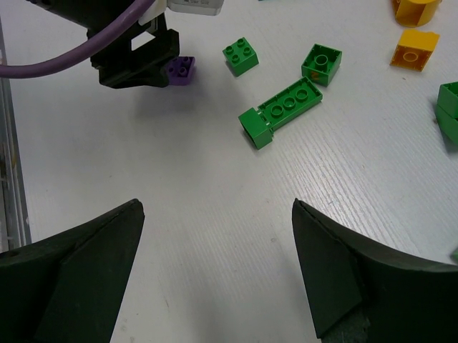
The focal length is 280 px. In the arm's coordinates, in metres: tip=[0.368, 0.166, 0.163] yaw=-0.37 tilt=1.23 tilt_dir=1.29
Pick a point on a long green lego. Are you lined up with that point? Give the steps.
Long green lego: at (280, 111)
Going straight down, the gripper lands at: (259, 238)
Error right in the picture: about 0.030 m
Error up in the picture: about 0.137 m
Picture right, in the arm's axes = (cos(yaw), sin(yaw)) = (cos(-0.37), sin(-0.37)) = (0.932, -0.362)
Picture up, in the arm's axes = (-sin(yaw), cos(yaw)) = (0.362, 0.932)
Move = error right * picture right + error up * picture up = 0.030 * (0.932, -0.362) + 0.137 * (0.362, 0.932) = (0.078, 0.117) m
New position = tip + move = (0.368, 0.166) + (0.078, 0.117) = (0.446, 0.283) m
Distance to move = sqrt(0.078^2 + 0.117^2) = 0.141 m
Lined up (within 0.02 m)? 0.141 >= 0.02, so no
